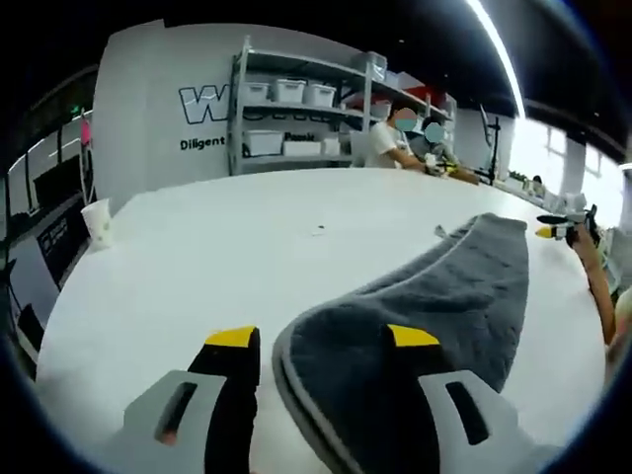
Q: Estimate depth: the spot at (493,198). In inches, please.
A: 32.4 inches.
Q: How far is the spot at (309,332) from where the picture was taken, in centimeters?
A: 14.1 centimeters.
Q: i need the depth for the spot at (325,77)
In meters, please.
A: 2.187 meters.
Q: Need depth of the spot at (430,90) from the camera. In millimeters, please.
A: 3327 millimeters.
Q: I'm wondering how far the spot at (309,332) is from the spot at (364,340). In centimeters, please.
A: 4.3 centimeters.
